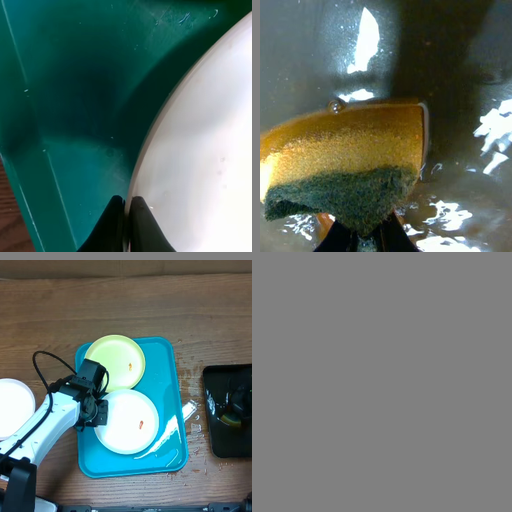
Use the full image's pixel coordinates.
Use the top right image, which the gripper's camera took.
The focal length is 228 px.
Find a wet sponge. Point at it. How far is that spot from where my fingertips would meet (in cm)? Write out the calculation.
Where the fingertips would meet: pixel (365, 208), depth ≈ 9.5 cm
Wet sponge: pixel (343, 157), depth ≈ 7.2 cm
Ahead = object depth - fingertip depth = 7.2 - 9.5 = -2.3 cm
Right of the fingertips ≈ -0.7 cm
Down from the fingertips ≈ -2.5 cm
Distance = √(ahead² + right² + down²) = √((-2.3)² + (-0.7)² + (-2.5)²) = 3.5 cm
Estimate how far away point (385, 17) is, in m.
0.06
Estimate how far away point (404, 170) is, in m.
0.07
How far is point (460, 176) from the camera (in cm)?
8.2
